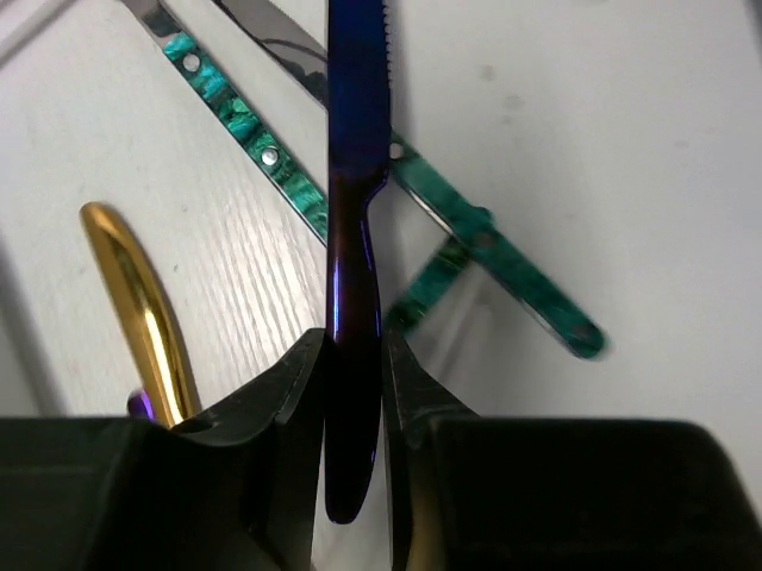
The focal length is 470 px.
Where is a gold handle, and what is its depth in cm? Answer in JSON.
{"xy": [143, 309], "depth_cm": 18.0}
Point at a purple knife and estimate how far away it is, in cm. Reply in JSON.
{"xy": [357, 143], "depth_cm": 14.7}
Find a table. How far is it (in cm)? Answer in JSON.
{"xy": [619, 107], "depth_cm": 18.3}
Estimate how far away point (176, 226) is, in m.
0.185
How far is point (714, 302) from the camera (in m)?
0.182
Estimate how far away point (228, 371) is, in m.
0.184
